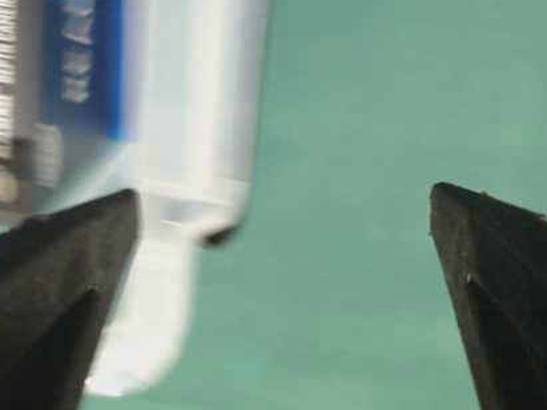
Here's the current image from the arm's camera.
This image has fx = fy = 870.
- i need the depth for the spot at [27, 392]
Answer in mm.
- 123 mm
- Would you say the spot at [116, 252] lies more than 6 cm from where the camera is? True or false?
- True
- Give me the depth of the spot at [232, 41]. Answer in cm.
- 20.0 cm
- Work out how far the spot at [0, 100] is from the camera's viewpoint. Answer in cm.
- 25.3 cm
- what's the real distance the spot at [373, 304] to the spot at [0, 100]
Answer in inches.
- 8.3 in
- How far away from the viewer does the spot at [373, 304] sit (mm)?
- 404 mm
